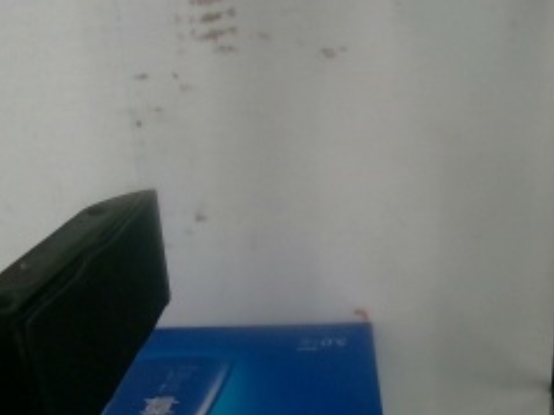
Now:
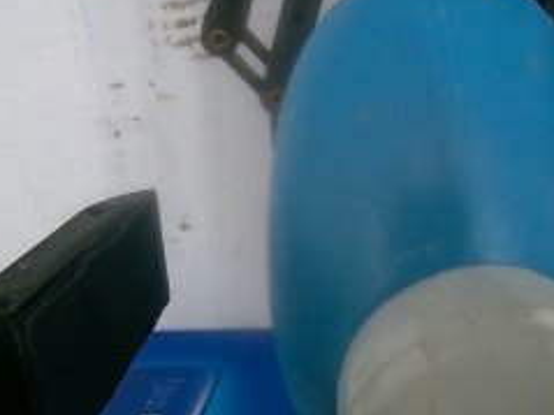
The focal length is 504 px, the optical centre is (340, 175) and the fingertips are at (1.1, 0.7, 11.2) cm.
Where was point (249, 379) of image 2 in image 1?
[264, 367]
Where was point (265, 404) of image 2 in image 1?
[282, 387]
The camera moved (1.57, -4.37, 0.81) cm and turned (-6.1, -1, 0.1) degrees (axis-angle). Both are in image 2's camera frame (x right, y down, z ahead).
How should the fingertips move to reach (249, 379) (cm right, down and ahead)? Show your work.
In image 1: (264, 367)
Lens distortion: small
Without the rotation = (264, 367) rotated by (6.1, 1, -0.1) degrees = (276, 307)
Shift in y = 307 - 379 = -72 px
Pixels from centre = 307 - 175 = 132 px
Depth = (focal length * move down - pixels from centre * move ahead) / shift = (504 * (-4.37) - 132 * 0.81) / (-72) = (-2202.48 - 106.92) / (-72) = -2309.4 / (-72) = 32.1 cm
Right of the camera = (x - centre x) * depth / focal length = (249 - 340) * 32.1 / 504 = -5.8 cm
Down from the camera = (y - centre y) * depth / focal length = (379 - 175) * 32.1 / 504 = 13.0 cm
From the fingertips = (right, down, depth) - fingertips = (-5.8, 13.0, 32.1) - (1.1, 0.7, 11.2) = (-6.9, 12.3, 20.9) cm
Between the fingers? no
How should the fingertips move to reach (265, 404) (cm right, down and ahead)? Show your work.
In image 1: (282, 387)
Lens distortion: small
Without the rotation = (282, 387) rotated by (6.1, 1, -0.1) degrees = (293, 326)
Shift in y = 326 - 404 = -78 px
Pixels from centre = 326 - 175 = 151 px
Depth = (focal length * move down - pixels from centre * move ahead) / shift = (504 * (-4.37) - 151 * 0.81) / (-78) = (-2202.48 - 122.31) / (-78) = -2324.79 / (-78) = 29.8 cm
Right of the camera = (x - centre x) * depth / focal length = (265 - 340) * 29.8 / 504 = -4.4 cm
Down from the camera = (y - centre y) * depth / focal length = (404 - 175) * 29.8 / 504 = 13.5 cm
From the fingertips = (right, down, depth) - fingertips = (-4.4, 13.5, 29.8) - (1.1, 0.7, 11.2) = (-5.5, 12.8, 18.6) cm
Between the fingers? no
